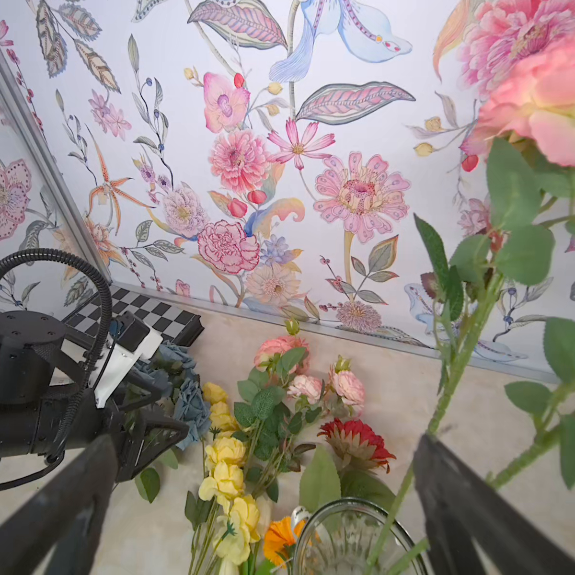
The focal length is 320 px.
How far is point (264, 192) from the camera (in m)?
0.59
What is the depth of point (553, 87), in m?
0.16
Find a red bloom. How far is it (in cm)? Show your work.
Pixel: (356, 444)
Edge pixels: (343, 463), (372, 429)
Apparent span = √((372 − 343)² + (463 − 429)²) = 45 px
True span ≈ 6.1 cm
Distance = focal length × true span / apparent span = 320 × 6.1 / 45 = 43.4 cm
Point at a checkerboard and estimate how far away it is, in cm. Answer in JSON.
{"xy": [180, 326], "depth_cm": 71.1}
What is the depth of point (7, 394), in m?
0.25
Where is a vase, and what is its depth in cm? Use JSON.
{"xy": [343, 528], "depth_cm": 27.4}
